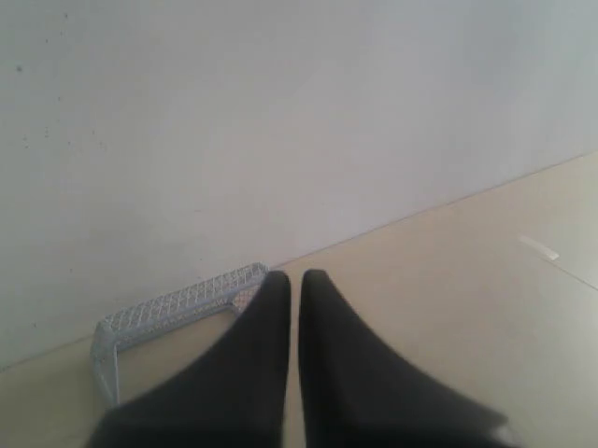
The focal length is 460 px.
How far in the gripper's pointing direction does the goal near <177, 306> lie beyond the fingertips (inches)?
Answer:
12.9 inches.
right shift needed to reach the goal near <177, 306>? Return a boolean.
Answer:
False
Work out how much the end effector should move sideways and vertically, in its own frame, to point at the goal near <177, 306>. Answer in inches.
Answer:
5.2 inches left, 8.2 inches down.
